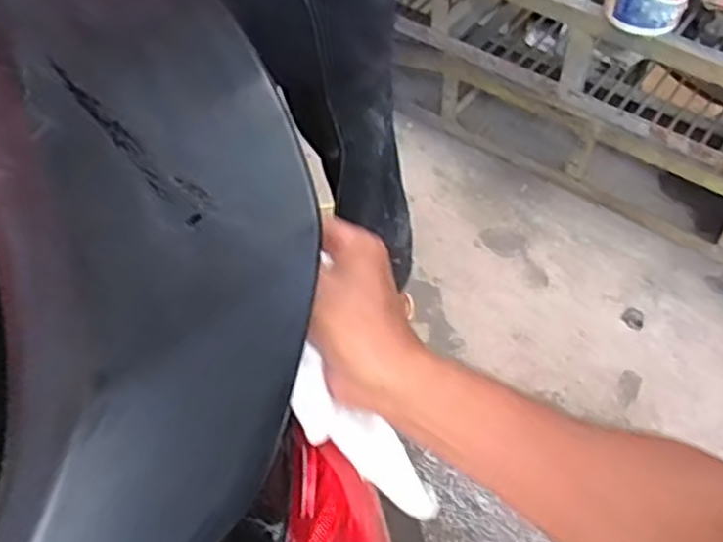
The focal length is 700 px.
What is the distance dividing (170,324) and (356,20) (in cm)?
70.0

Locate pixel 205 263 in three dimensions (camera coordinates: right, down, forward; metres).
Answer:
(-0.076, -0.003, 0.364)

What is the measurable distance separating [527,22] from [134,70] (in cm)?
182.6

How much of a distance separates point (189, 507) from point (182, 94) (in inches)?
9.11

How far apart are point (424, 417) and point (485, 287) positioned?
137.0 cm

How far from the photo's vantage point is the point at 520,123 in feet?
6.54

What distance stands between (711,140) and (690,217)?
0.675 feet

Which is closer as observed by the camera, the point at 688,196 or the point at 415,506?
the point at 415,506

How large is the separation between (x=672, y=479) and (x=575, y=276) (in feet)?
4.69

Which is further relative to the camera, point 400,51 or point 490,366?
point 400,51

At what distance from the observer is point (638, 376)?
1.55 metres

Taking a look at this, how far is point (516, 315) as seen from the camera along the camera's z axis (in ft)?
5.51

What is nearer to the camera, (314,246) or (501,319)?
(314,246)

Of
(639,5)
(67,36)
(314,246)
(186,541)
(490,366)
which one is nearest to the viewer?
(186,541)

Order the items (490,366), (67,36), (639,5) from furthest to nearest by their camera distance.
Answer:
(490,366) → (639,5) → (67,36)

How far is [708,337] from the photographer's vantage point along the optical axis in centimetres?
159.6

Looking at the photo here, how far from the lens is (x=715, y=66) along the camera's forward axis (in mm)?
1401

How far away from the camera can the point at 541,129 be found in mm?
1980

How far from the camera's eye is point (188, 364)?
352 mm

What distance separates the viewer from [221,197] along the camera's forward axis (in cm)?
37.9

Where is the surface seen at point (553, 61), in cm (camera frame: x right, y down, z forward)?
(52.7, -57.1, 187.2)

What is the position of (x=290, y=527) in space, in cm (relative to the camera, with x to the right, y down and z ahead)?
(-4.1, 15.4, 42.1)

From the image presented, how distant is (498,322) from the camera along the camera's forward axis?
1672 mm
